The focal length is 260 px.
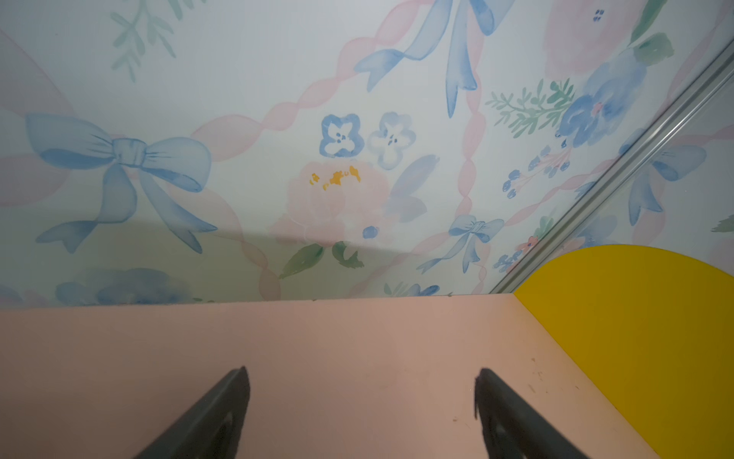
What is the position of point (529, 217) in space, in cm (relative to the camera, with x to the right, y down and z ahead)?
(37.6, -3.9, 57.2)

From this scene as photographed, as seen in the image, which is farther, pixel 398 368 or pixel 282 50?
pixel 282 50

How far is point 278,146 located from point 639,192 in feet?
2.317

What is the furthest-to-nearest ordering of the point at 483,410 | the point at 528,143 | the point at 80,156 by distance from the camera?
the point at 528,143, the point at 80,156, the point at 483,410

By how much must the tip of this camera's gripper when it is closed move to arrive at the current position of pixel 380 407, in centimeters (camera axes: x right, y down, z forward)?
(1.2, 3.8, 4.9)

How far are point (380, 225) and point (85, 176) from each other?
14.54 inches

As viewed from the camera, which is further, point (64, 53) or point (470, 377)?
point (64, 53)

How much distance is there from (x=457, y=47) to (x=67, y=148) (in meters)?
0.426

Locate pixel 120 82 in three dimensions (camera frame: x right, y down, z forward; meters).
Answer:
(-0.217, -0.130, 0.232)

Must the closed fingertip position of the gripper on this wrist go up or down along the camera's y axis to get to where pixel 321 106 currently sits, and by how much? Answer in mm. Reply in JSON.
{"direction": "up", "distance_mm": 193}

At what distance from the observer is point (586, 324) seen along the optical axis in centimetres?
26.7

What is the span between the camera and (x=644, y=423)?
0.747 feet

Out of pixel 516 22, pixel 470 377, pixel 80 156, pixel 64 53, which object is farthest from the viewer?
pixel 516 22

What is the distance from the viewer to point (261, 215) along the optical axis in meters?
0.360

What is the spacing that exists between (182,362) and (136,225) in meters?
0.277

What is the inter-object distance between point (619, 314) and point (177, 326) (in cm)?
36.3

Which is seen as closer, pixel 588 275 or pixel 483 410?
pixel 483 410

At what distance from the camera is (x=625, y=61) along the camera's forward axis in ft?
1.304

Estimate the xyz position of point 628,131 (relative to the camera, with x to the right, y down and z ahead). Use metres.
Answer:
(0.518, -0.190, 0.496)

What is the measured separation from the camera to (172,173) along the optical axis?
29.1 centimetres

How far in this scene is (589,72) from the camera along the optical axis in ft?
1.279

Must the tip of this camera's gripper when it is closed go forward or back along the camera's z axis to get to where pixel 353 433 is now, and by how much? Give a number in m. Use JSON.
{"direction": "forward", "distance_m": 0.033}

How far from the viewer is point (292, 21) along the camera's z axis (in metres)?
0.248

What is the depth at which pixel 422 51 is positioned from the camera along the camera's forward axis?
30.1 centimetres

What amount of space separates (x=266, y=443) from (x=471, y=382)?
145 millimetres

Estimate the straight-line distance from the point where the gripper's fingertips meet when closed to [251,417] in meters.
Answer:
0.057

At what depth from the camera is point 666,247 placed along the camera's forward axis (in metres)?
0.487
